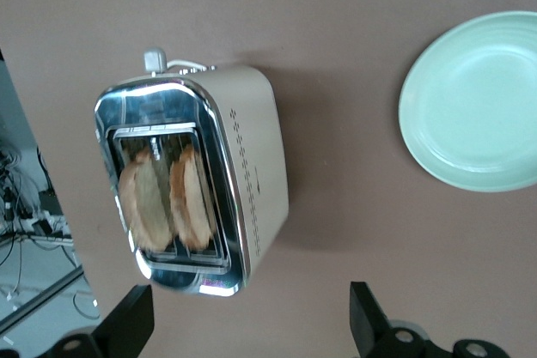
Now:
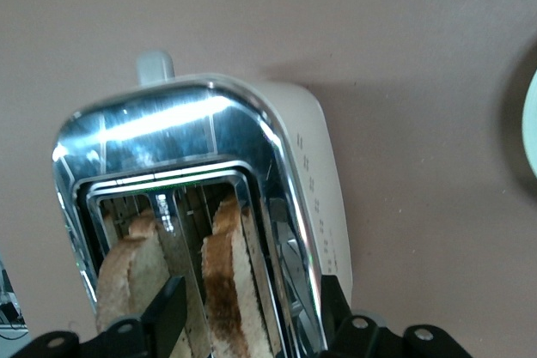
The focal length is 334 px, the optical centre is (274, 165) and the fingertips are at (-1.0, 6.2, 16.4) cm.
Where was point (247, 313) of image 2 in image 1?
[194, 205]
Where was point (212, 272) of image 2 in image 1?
[174, 179]
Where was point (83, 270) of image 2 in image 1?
[110, 176]
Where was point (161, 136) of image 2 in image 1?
[153, 106]
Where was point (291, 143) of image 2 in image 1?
[223, 116]
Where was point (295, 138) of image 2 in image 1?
[228, 112]
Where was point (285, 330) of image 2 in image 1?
[218, 218]
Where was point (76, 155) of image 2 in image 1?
[107, 113]
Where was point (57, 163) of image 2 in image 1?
[95, 115]
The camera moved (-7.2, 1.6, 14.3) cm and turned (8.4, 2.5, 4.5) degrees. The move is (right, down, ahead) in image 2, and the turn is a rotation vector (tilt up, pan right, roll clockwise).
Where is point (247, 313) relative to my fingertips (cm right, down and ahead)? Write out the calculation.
Same point in image 1: (194, 205)
Lens distortion: small
Without the rotation = (194, 205) rotated by (-8.4, -2.5, -4.5) degrees = (181, 264)
Shift in x = 181 - 247 = -66 px
Pixels from centre = 181 - 274 = -93 px
Depth = (focal length × move right - pixels from centre × move ahead) / shift = (334 × (-7.2) - (-93) × 14.3) / (-66) = (-2404.8 - (-1329.9)) / (-66) = -1074.9 / (-66) = 16.3 cm
Right of the camera = (x - centre x) × depth / focal length = (247 - 274) × 16.3 / 334 = -1.3 cm
Down from the camera = (y - centre y) × depth / focal length = (313 - 165) × 16.3 / 334 = 7.2 cm
Offset = (right, down, depth) - fingertips = (-1.3, 7.2, 16.3) - (-1.0, 6.2, 16.4) = (-0.3, 1.0, -0.1) cm
Between the fingers? maybe
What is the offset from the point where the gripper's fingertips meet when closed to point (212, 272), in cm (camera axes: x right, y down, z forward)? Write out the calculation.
Same point in image 1: (174, 179)
Lens distortion: small
Without the rotation = (174, 179) rotated by (-8.4, -2.5, -4.5) degrees = (159, 238)
Shift in x = 159 - 212 = -53 px
Pixels from centre = 159 - 274 = -115 px
Depth = (focal length × move right - pixels from centre × move ahead) / shift = (334 × (-7.2) - (-115) × 14.3) / (-53) = (-2404.8 - (-1644.5)) / (-53) = -760.3 / (-53) = 14.3 cm
Right of the camera = (x - centre x) × depth / focal length = (212 - 274) × 14.3 / 334 = -2.7 cm
Down from the camera = (y - centre y) × depth / focal length = (272 - 165) × 14.3 / 334 = 4.6 cm
Offset = (right, down, depth) - fingertips = (-2.7, 4.6, 14.3) - (-1.0, 6.2, 16.4) = (-1.7, -1.6, -2.1) cm
Between the fingers? no
